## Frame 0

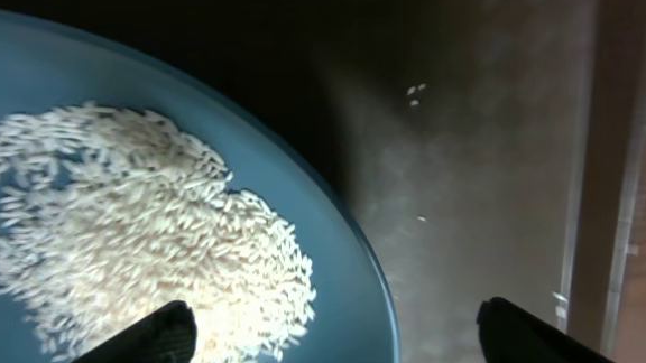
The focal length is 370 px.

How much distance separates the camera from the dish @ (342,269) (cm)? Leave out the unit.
13.1
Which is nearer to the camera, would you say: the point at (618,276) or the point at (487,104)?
point at (487,104)
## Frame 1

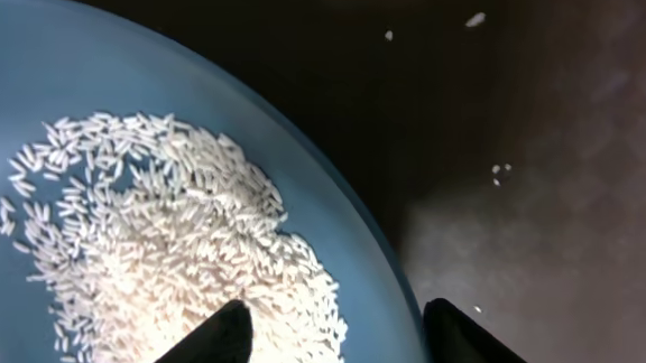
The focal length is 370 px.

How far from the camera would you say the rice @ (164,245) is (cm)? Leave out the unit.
12.9
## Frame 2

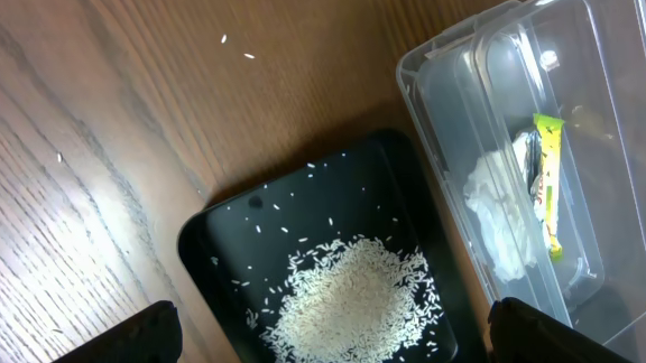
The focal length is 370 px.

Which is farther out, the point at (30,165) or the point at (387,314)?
point at (387,314)
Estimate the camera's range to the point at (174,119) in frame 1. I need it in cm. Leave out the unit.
11.9
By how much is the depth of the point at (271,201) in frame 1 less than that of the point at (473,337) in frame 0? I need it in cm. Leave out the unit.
5.2
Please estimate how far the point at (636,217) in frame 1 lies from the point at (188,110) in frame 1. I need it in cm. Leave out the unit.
15.2
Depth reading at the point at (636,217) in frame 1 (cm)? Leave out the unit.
11.8
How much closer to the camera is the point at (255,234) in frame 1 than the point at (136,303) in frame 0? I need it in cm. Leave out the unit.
2.4
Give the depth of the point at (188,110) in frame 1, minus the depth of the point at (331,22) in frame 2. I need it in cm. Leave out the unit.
-17.8
